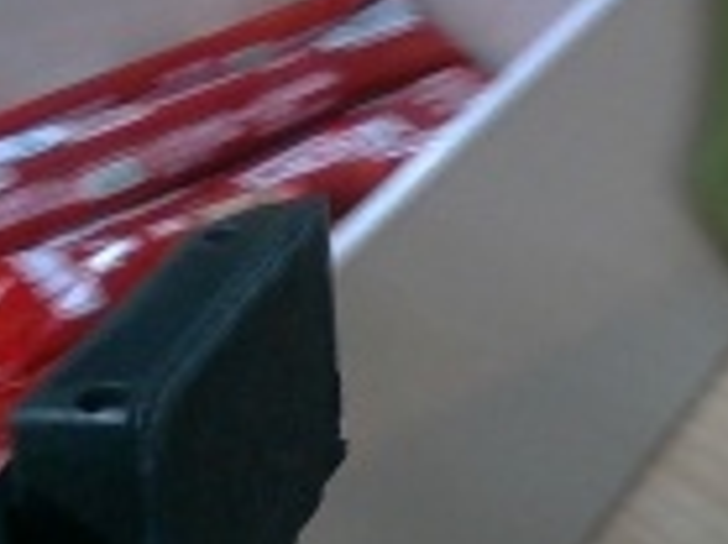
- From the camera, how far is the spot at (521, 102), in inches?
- About 5.6 inches.
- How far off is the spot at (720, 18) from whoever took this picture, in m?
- 0.166 meters, roughly.
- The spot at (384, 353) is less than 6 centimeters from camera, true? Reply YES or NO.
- NO
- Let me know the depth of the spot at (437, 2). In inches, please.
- 10.6 inches, roughly.
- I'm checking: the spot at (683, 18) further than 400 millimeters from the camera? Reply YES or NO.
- NO
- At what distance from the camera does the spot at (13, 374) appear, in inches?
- Somewhere near 7.9 inches.
